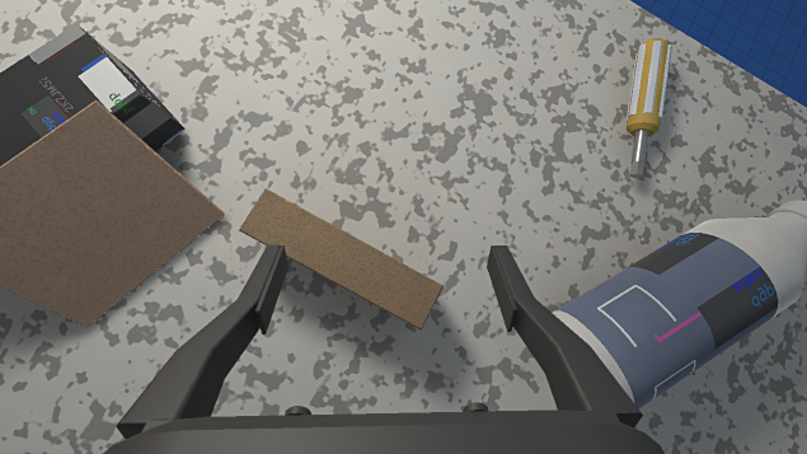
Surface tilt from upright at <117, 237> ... 50 degrees
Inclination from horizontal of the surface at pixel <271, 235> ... 0 degrees
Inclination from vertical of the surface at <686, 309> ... 73 degrees
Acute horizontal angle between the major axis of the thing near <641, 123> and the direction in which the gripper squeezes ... 76 degrees
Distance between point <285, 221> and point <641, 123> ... 0.240 meters
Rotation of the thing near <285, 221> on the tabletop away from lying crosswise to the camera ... 28 degrees
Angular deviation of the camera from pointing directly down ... 8 degrees
